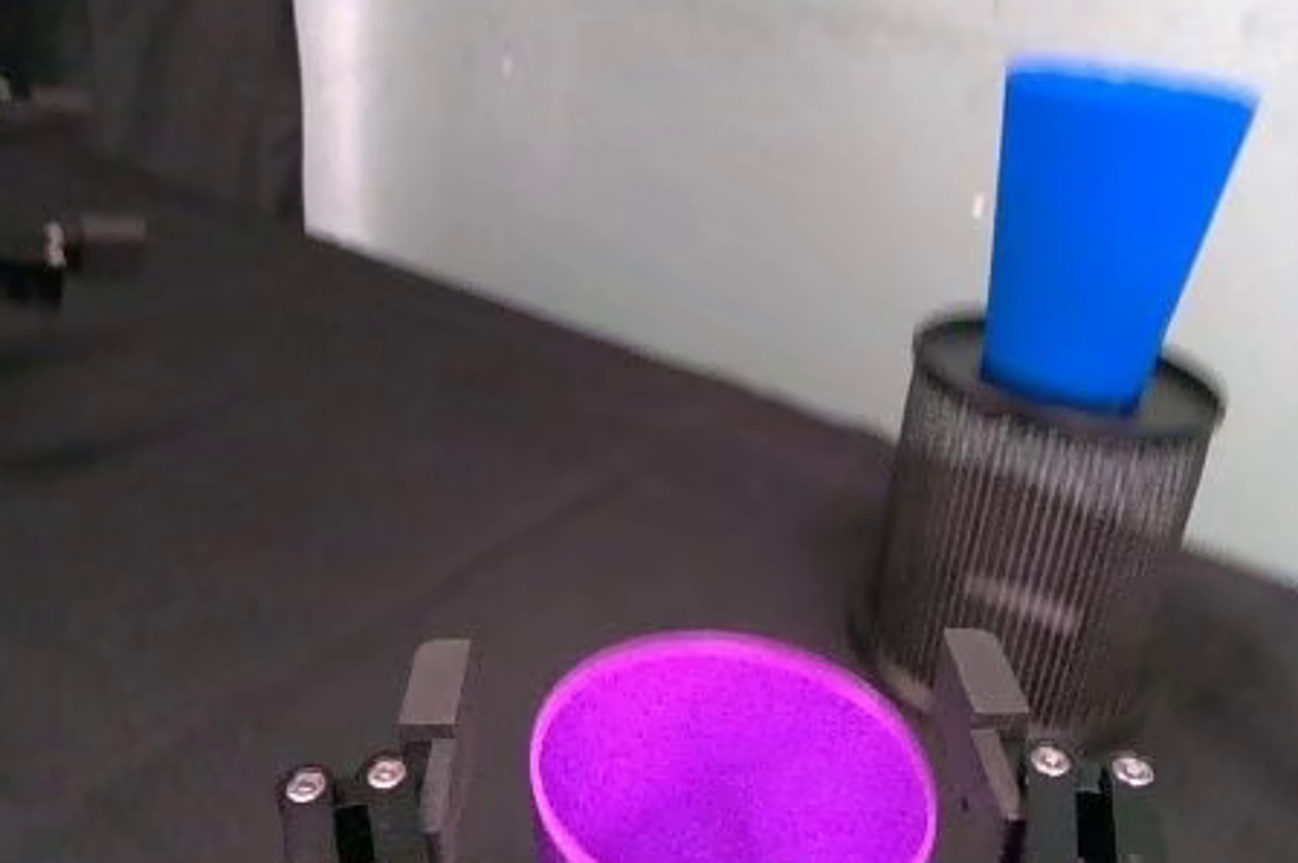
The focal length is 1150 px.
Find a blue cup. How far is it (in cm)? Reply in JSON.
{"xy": [1116, 166], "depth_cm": 27.4}
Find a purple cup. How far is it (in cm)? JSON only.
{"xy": [717, 768], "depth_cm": 21.4}
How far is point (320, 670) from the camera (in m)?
0.31
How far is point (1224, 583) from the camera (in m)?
0.40
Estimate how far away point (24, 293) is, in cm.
33.2
